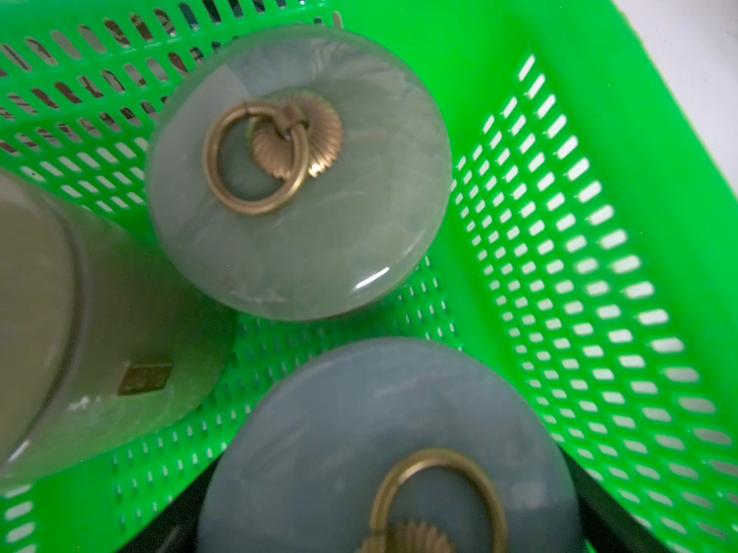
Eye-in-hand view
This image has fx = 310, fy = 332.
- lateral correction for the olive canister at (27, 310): left by 0.08 meters
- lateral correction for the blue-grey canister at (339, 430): left by 0.01 meters
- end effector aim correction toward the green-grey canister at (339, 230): left by 0.01 meters, up by 0.06 meters
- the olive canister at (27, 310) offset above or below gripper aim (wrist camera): up by 0.05 meters
